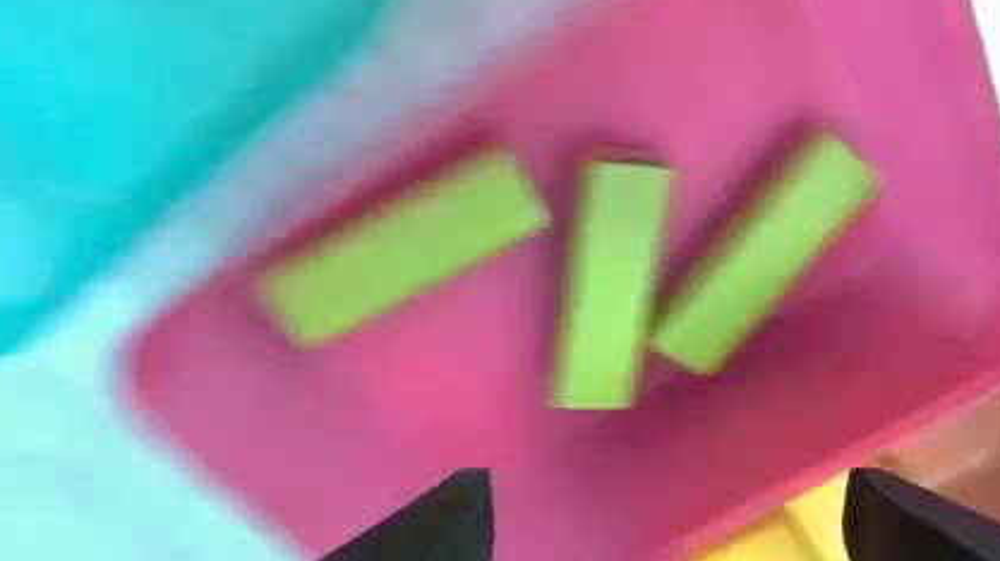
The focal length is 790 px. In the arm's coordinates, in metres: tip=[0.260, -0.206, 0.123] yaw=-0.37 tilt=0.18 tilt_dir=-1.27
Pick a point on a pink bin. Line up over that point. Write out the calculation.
Pink bin: pixel (907, 166)
Going straight down, the gripper lands at: (576, 244)
Gap right in the image ≈ 0.091 m
Gap up in the image ≈ 0.018 m
Image right, in the arm's axes = (cos(yaw), sin(yaw)) = (cos(-0.37), sin(-0.37)) = (0.932, -0.362)
Image up, in the arm's axes = (-sin(yaw), cos(yaw)) = (0.362, 0.932)
Move = gap right × image right + gap up × image up = 0.091 × (0.932, -0.362) + 0.018 × (0.362, 0.932) = (0.091, -0.016) m
New position = tip + move = (0.260, -0.206) + (0.091, -0.016) = (0.351, -0.222) m
Length of the move = √(0.091² + (-0.016)²) = 0.092 m
Lined up before moving (within 0.02 m)? 0.092 ≥ 0.02, so no
